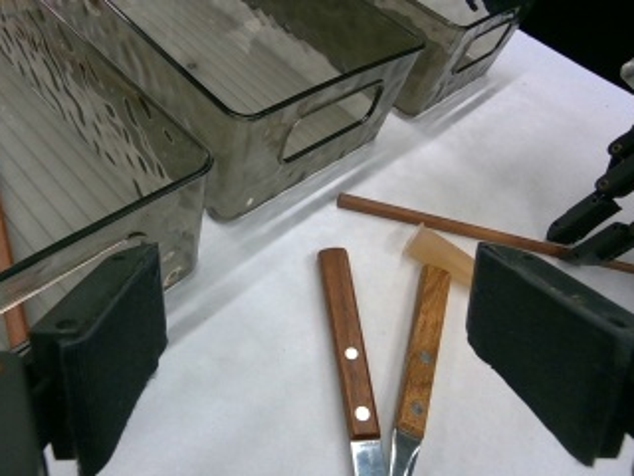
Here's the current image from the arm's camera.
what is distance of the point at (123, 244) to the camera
14.9 centimeters.
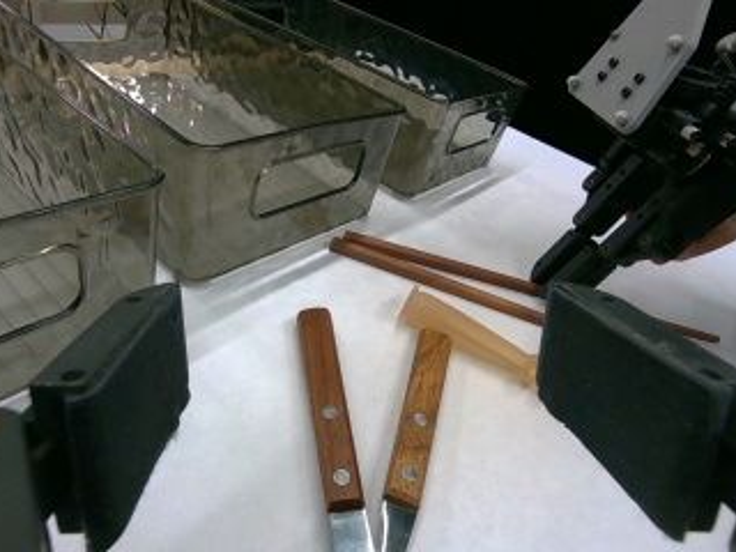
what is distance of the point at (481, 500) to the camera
19.8 centimeters.
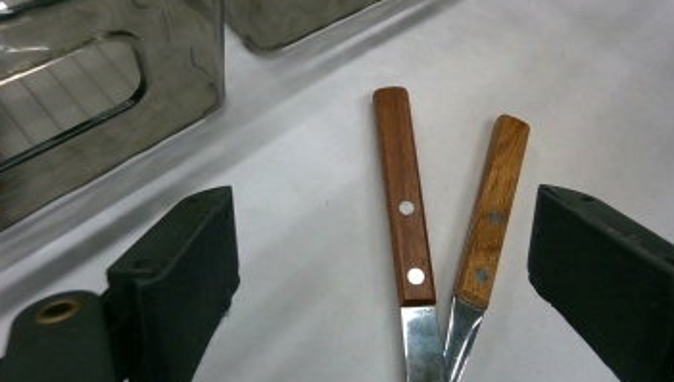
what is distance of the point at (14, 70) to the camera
9.8 centimeters.
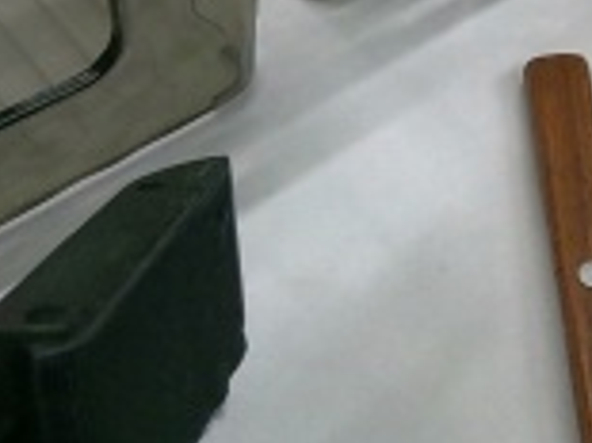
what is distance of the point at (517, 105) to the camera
20.1 centimeters.
